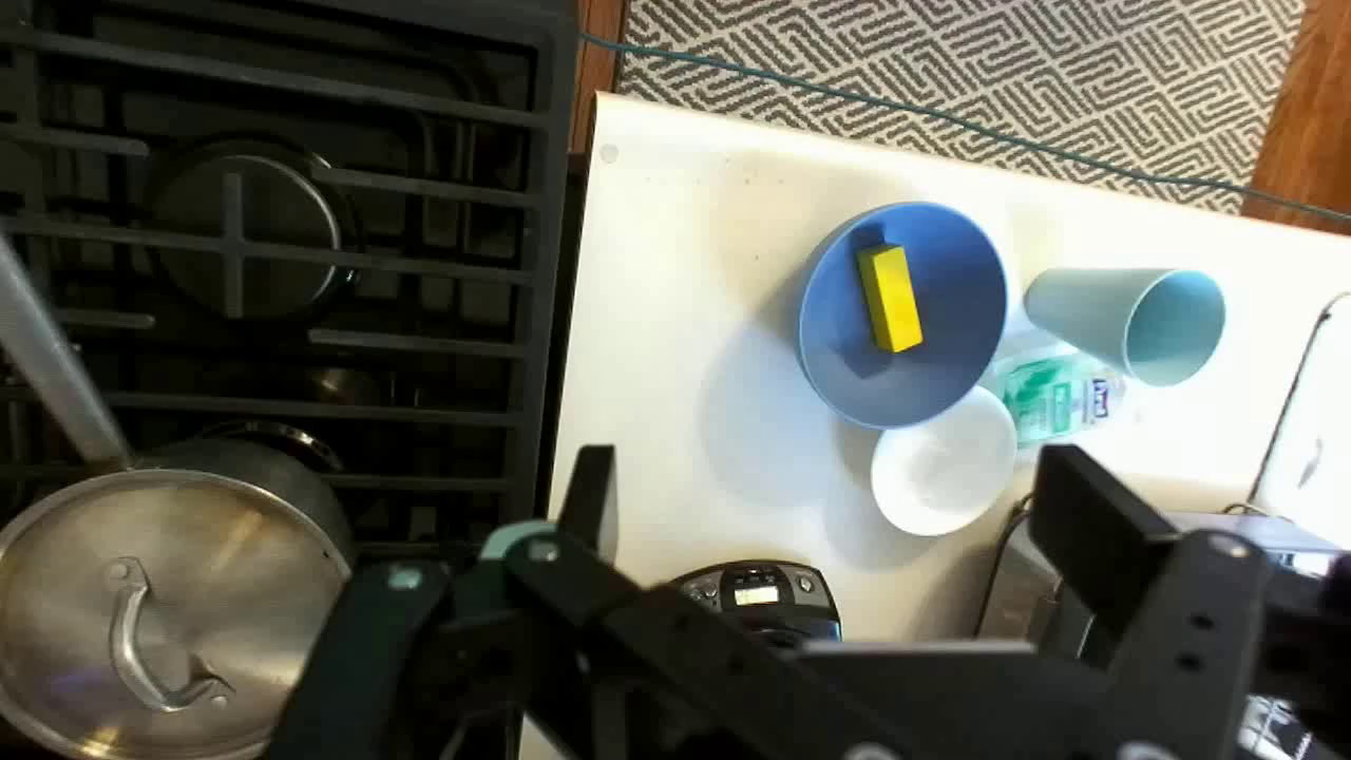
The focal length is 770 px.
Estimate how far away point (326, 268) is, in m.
0.47
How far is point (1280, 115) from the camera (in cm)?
154.6
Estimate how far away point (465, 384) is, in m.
0.54
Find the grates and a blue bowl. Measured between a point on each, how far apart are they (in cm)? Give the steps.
Grates: at (444, 411), depth ≈ 52.7 cm
Blue bowl: at (950, 317), depth ≈ 57.4 cm
Difference across the image ≈ 36.7 cm
Depth difference = 57.4 - 52.7 = 4.7 cm
Distance = √(difference across the image² + depth difference²) = √(36.7² + 4.7²) = 37.0 cm
